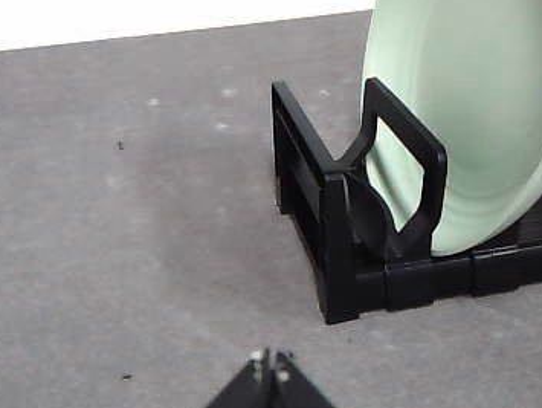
- the green plate @ (487, 38) to the spot at (281, 272) straight line (metres): 0.156
- distance from camera to the green plate @ (487, 38) (metres): 0.348
- depth at the spot at (489, 182) (metres): 0.323
- the spot at (426, 239) depth from viewpoint (metres): 0.326
- the spot at (403, 390) distance to camera (metres): 0.286
- dist the spot at (489, 182) to the spot at (487, 138) (metres): 0.025
- farther from viewpoint the spot at (281, 272) vs the spot at (538, 393): spot at (281, 272)
- the spot at (487, 138) depth value (metres): 0.335
